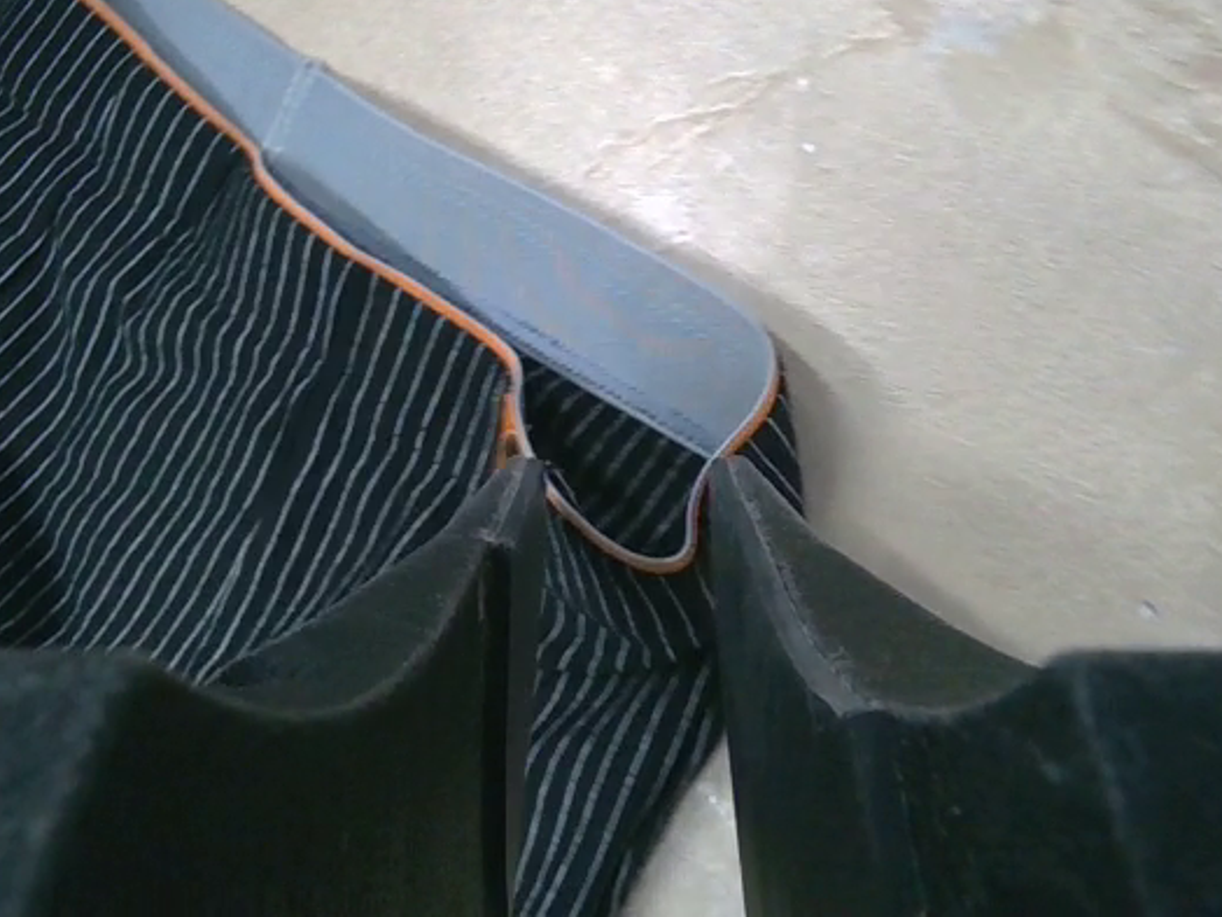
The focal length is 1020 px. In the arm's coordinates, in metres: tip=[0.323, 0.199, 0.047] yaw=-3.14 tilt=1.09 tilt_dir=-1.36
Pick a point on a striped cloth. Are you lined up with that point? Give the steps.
Striped cloth: pixel (45, 414)
Spot straight below the gripper: (698, 486)
Gap right in the picture ≈ -0.157 m
Gap up in the picture ≈ 0.018 m
Picture right, in the arm's axes = (cos(yaw), sin(yaw)) = (cos(-3.14), sin(-3.14)) = (-1.000, -0.002)
Picture up, in the arm's axes = (-sin(yaw), cos(yaw)) = (0.002, -1.000)
Move = gap right × picture right + gap up × picture up = -0.157 × (-1.000, -0.002) + 0.018 × (0.002, -1.000) = (0.157, -0.018) m
New position = tip + move = (0.323, 0.199) + (0.157, -0.018) = (0.480, 0.181) m
Distance to move = √(0.157² + (-0.018)²) = 0.158 m
Lined up (within 0.02 m)? 0.158 ≥ 0.02, so no
